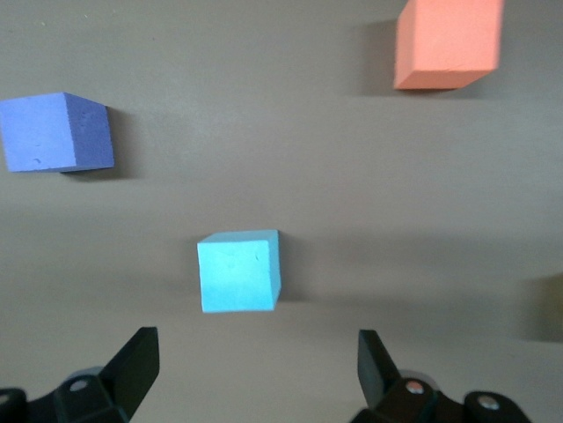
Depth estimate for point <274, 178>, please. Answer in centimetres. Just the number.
33.1
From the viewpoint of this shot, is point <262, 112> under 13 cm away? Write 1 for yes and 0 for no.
0
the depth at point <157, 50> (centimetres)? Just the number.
32.7
